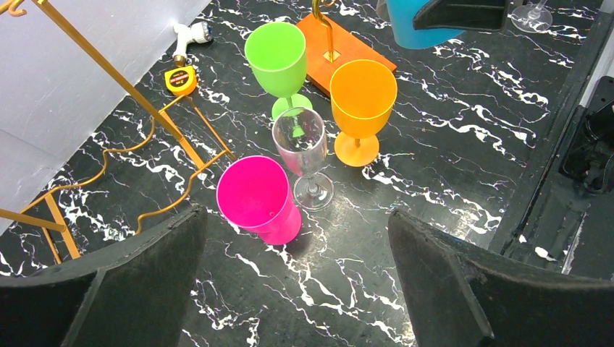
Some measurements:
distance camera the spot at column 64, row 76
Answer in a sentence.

The spot at column 64, row 76 sits 519 mm from the camera.

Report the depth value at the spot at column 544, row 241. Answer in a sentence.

The estimated depth of the spot at column 544, row 241 from the camera is 448 mm.

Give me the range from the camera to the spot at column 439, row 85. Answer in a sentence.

The spot at column 439, row 85 is at a depth of 554 mm.

